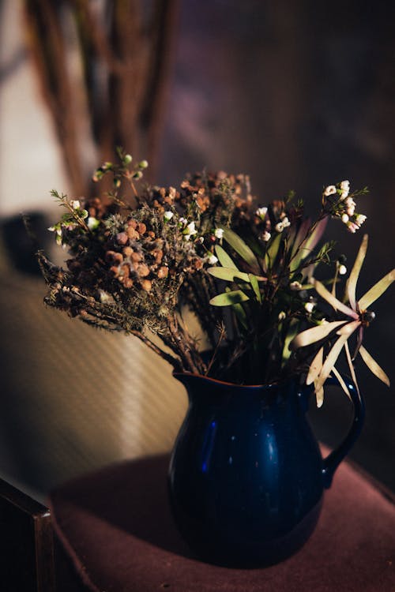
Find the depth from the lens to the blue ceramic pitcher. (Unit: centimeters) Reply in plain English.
Maybe 83.0 centimetres.
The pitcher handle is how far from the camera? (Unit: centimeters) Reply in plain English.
It's roughly 87.8 centimetres from the lens.
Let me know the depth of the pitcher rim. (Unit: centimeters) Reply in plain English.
87.9 centimetres, roughly.
